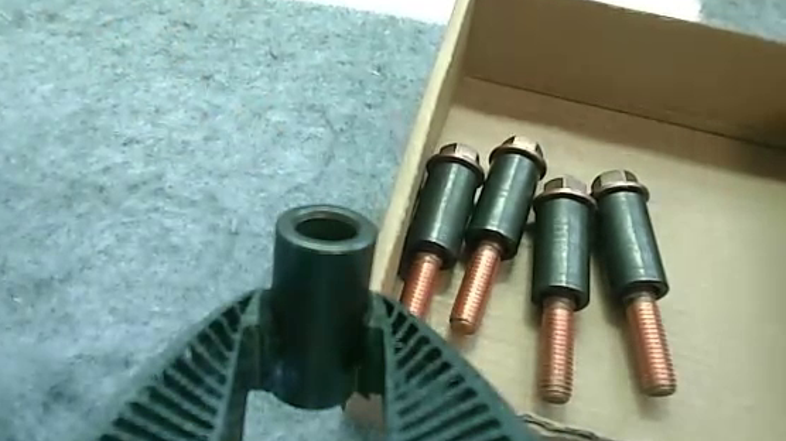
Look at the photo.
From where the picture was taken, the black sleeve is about 4.4 inches away.
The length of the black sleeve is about 1.5 inches.
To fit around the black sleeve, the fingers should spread 0.7 inches.
